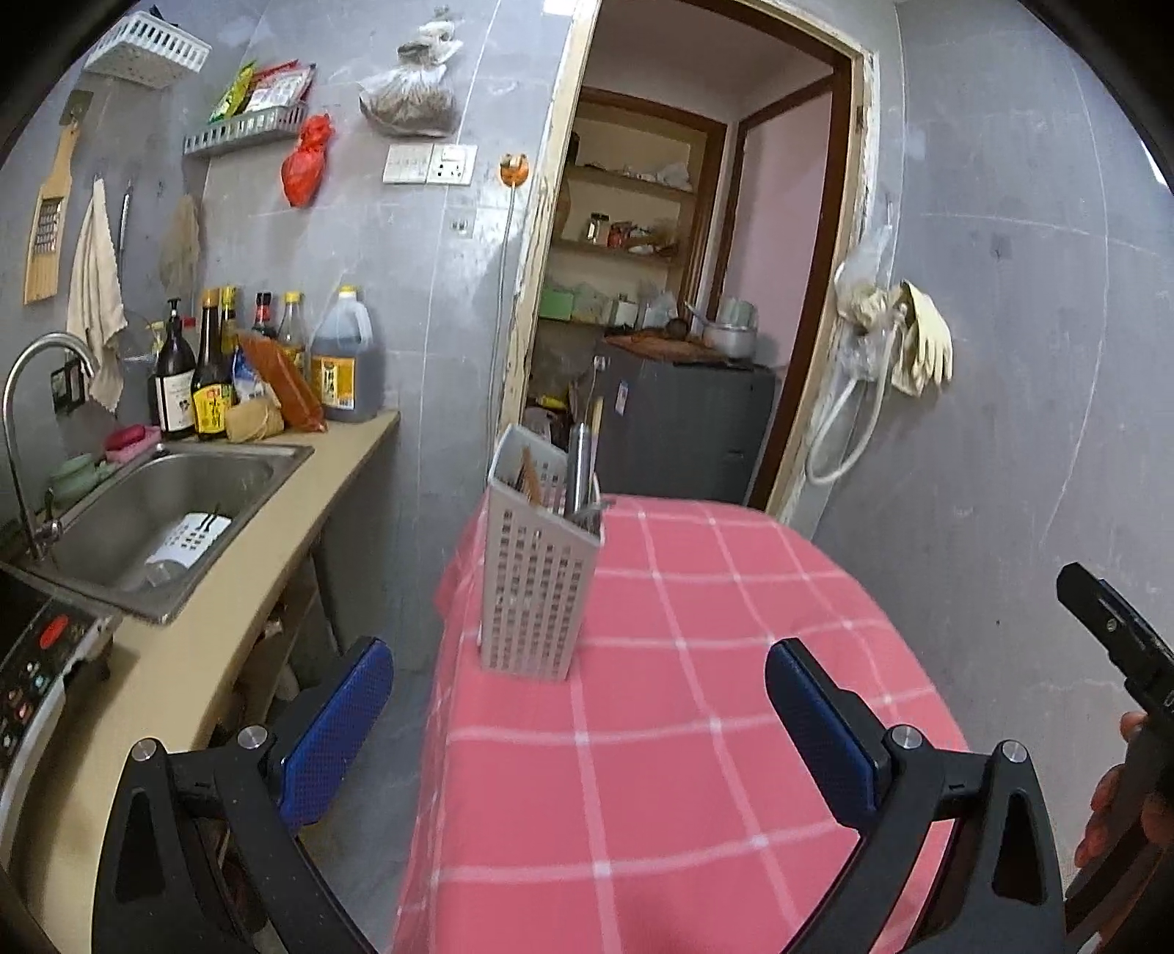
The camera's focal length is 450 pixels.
Would the pale perforated utensil holder at column 540, row 561 go between two walls 50 mm apart? Return a boolean.

False

Which is the closer of the two, the white hose at column 882, row 382 or the pink checked cloth at column 633, row 806?

The pink checked cloth.

So how long's the pale perforated utensil holder at column 540, row 561? No need to be exact.

186 mm.

